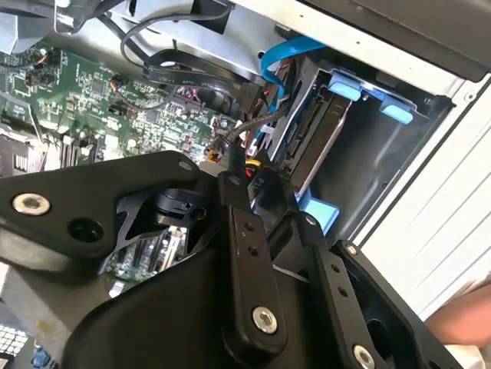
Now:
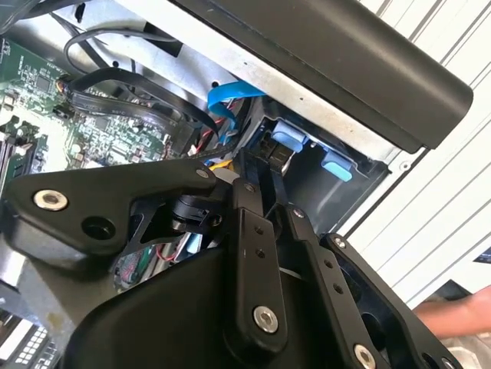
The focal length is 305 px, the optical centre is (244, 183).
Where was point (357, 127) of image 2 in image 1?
[416, 63]
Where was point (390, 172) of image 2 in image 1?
[454, 106]
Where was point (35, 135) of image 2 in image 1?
[95, 136]
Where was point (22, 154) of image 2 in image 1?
[87, 154]
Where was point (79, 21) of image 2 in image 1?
[132, 14]
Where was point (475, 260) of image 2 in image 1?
out of view
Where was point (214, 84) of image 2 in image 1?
[260, 54]
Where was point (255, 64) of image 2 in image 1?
[310, 15]
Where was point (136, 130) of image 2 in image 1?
[184, 117]
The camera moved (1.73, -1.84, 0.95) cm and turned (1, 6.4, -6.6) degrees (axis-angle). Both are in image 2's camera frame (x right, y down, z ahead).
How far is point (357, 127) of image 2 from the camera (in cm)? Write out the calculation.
Same point in image 1: (416, 63)
Lens distortion: small
Without the rotation = (416, 63) rotated by (-1, -6.4, 6.6) degrees = (384, 93)
Parallax in y = 93 - 127 = -34 px
Pixels from centre = 93 - 183 = -90 px
Depth = (focal length * move down - pixels from centre * move ahead) / parallax = (305 * (-1.84) - (-90) * 0.95) / (-34) = (-561.2 - (-85.5)) / (-34) = -475.7 / (-34) = 14.0 cm
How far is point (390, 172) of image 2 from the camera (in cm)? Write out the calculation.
Same point in image 1: (454, 106)
Lens distortion: small
Without the rotation = (454, 106) rotated by (-1, -6.4, 6.6) degrees = (413, 138)
Parallax in y = 138 - 172 = -34 px
Pixels from centre = 138 - 183 = -45 px
Depth = (focal length * move down - pixels from centre * move ahead) / parallax = (305 * (-1.84) - (-45) * 0.95) / (-34) = (-561.2 - (-42.75)) / (-34) = -518.45 / (-34) = 15.2 cm
